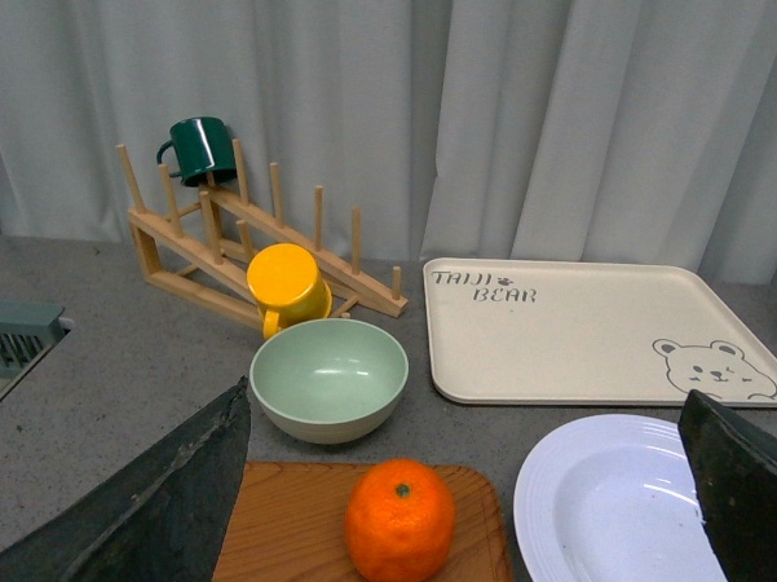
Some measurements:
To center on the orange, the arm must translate left.
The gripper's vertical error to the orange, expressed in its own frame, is 19.2 centimeters down.
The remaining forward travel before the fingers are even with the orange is 12.2 centimeters.
